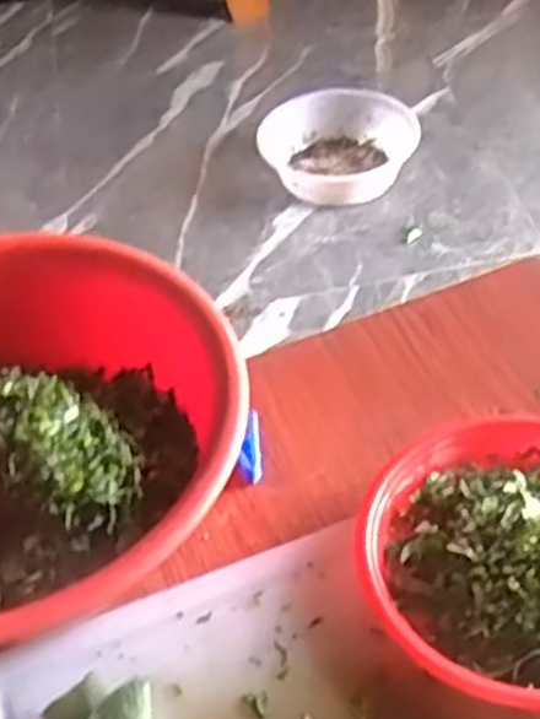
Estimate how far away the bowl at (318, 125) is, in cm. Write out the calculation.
Opposite edges: (256, 142), (419, 142)
True size ≈ 31.2 cm
Size in the image = 419 − 256 = 163 px
Focal length ≈ 870 px
Depth = focal length × true size ÷ size in the image = 870 × 31.2 ÷ 163 = 166.5 cm
